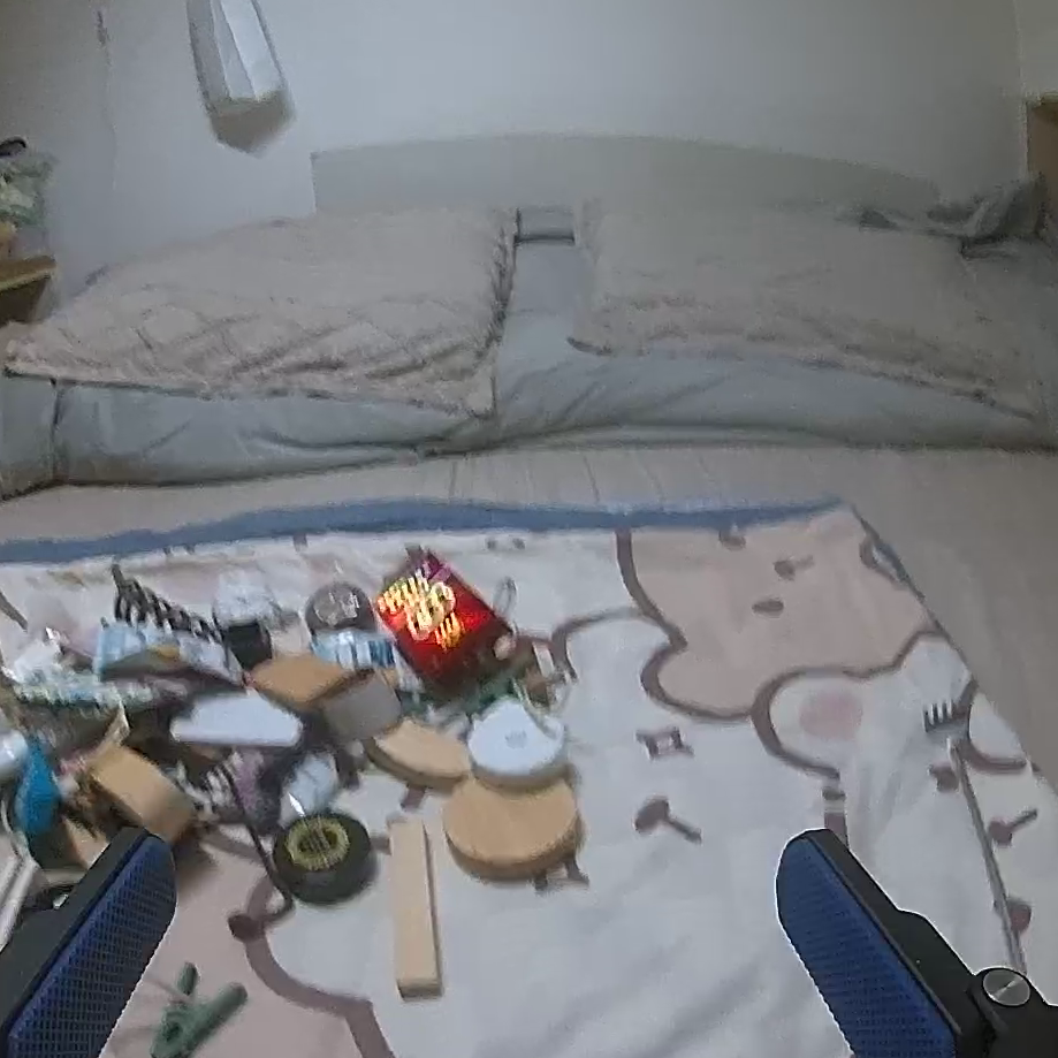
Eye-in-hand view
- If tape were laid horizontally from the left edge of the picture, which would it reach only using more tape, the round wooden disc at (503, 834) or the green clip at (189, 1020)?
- the round wooden disc
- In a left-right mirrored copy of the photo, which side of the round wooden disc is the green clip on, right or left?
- right
